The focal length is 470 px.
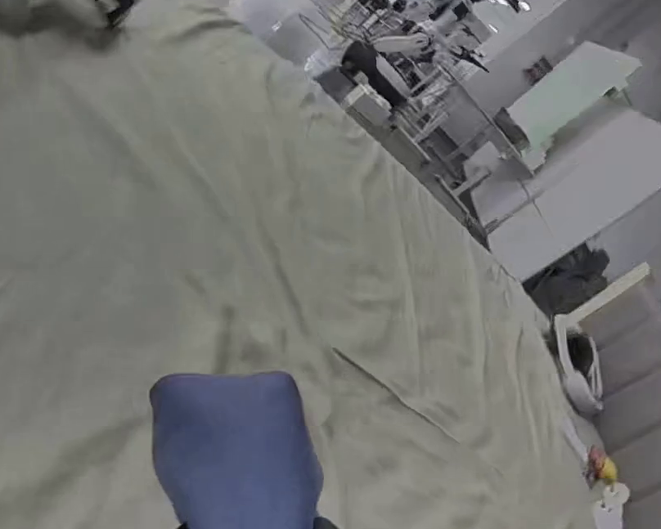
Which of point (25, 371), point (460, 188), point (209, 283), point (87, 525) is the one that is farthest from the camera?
point (460, 188)

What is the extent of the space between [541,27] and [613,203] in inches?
142.60

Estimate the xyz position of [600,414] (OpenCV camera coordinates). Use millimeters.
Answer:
(765, 385, 1120)

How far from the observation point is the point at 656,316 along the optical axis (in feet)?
3.80

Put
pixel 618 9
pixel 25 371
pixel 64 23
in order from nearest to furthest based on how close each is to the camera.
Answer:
1. pixel 25 371
2. pixel 64 23
3. pixel 618 9

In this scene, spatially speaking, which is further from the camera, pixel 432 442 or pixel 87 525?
pixel 432 442

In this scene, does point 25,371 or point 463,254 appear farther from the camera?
point 463,254

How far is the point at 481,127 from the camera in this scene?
5.11m

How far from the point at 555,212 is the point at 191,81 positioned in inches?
130.90

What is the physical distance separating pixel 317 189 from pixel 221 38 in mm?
398

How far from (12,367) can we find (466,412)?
0.53m

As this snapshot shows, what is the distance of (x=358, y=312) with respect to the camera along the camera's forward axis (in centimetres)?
51.9

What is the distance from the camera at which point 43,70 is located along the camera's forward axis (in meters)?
0.38

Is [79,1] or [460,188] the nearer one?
[79,1]

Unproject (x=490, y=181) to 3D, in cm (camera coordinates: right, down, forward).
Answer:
(161.1, -85.6, 451.7)

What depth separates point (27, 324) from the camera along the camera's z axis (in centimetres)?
22.8

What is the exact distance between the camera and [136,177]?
0.38 meters

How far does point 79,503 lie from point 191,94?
0.50 metres

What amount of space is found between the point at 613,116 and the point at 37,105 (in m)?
4.32

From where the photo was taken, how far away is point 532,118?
4.03m

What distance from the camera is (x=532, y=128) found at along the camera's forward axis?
3.94 metres

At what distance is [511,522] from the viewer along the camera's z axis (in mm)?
509

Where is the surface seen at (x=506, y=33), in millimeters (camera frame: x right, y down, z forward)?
(2366, -3051, 5474)
